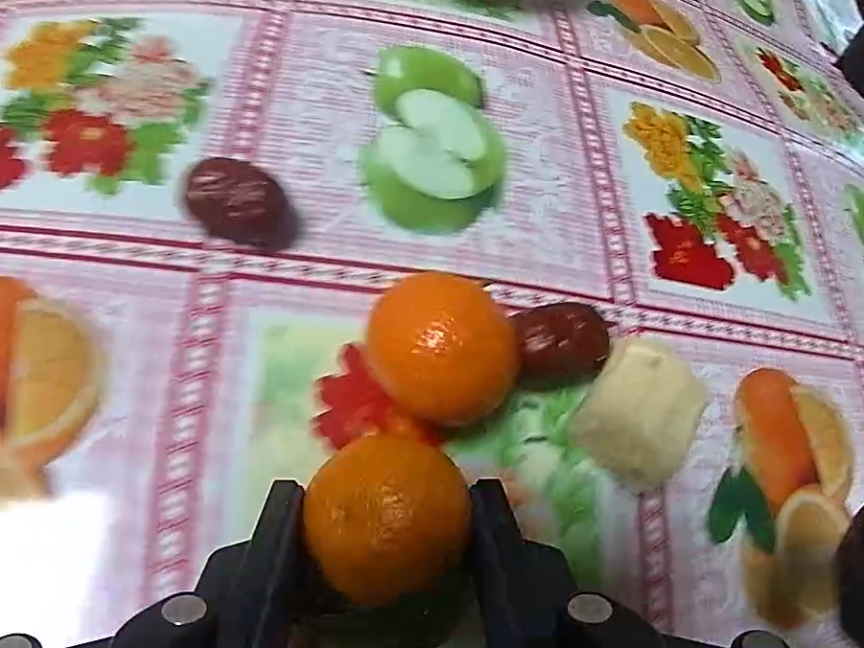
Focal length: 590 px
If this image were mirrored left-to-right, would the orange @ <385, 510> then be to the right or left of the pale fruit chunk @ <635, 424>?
right
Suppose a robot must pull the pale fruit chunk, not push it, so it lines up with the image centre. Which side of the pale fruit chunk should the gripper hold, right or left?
left
